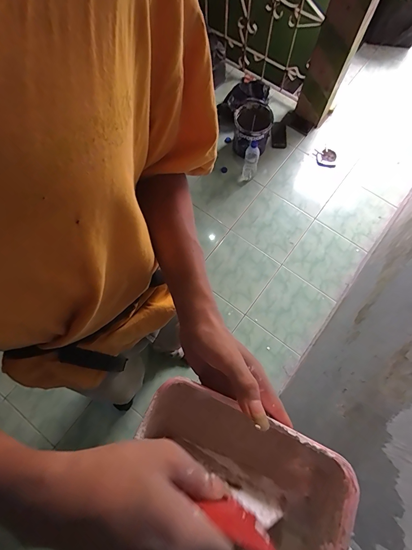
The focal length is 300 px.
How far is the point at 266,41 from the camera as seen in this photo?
1.489 metres

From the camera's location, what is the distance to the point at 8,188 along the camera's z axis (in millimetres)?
163

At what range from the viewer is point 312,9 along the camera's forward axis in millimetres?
1231

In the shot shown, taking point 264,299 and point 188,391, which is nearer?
point 188,391

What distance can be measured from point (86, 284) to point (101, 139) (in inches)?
4.81

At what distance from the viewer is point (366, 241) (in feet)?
4.742

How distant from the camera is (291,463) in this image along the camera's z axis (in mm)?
307

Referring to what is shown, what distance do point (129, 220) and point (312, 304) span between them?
1.250 metres

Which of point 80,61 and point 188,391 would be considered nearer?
point 80,61

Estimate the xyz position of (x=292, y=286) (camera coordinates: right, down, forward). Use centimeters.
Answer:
(39.3, 5.0, 135.6)

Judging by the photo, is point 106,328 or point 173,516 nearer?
point 173,516

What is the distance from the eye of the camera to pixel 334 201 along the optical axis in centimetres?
153.3

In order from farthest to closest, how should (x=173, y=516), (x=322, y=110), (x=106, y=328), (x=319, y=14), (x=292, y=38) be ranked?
(x=322, y=110)
(x=292, y=38)
(x=319, y=14)
(x=106, y=328)
(x=173, y=516)

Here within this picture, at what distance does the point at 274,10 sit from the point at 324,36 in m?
0.276

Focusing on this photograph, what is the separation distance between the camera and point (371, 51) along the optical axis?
5.717 ft

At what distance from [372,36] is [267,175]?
1.171 meters

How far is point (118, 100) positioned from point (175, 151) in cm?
16.8

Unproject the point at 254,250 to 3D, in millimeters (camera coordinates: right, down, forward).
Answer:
(232, -114, 1429)

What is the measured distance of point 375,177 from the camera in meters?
1.535

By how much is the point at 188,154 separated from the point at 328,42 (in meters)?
1.338

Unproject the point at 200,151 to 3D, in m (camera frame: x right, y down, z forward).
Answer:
(-0.007, -0.145, 0.353)

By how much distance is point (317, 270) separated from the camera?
141.1cm

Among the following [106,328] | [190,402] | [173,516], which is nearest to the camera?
[173,516]
